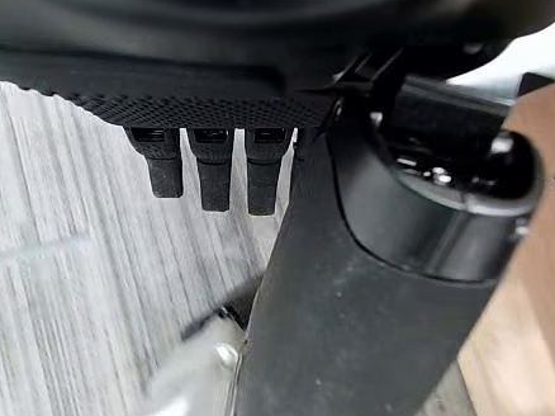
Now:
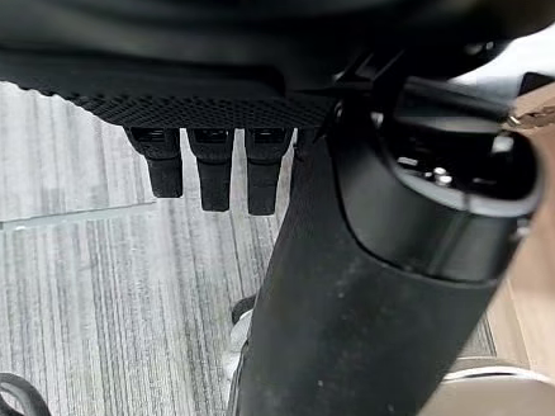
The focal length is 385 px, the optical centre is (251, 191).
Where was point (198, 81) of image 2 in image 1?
on the gripper
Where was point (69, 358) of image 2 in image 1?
[17, 403]
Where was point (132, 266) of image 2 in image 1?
[72, 302]
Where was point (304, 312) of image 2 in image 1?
on the gripper
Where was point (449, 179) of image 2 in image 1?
on the gripper
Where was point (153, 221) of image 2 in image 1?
[90, 252]
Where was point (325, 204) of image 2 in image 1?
on the gripper
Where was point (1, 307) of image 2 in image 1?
out of view
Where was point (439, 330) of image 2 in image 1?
on the gripper
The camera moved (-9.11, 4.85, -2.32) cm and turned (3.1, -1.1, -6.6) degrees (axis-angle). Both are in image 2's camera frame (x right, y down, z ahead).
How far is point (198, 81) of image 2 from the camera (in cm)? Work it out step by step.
In image 1: it moves with the camera, so can't triangulate
Depth by eye ≈ 6.1 cm
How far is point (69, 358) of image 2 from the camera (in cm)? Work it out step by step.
In image 1: (17, 403)
Lens distortion: small
Without the rotation = (17, 403) rotated by (-3.1, 1.1, 6.6) degrees = (-4, 399)
Disparity in x = -4 − 69 = -73 px
Pixels from centre = -4 − 251 = -255 px
Depth = (focal length × move right − pixels from centre × move ahead) ÷ disparity = (385 × (-9.11) − (-255) × (-2.32)) ÷ (-73) = (-3507.35 − 591.6) ÷ (-73) = -4098.95 ÷ (-73) = 56.1 cm
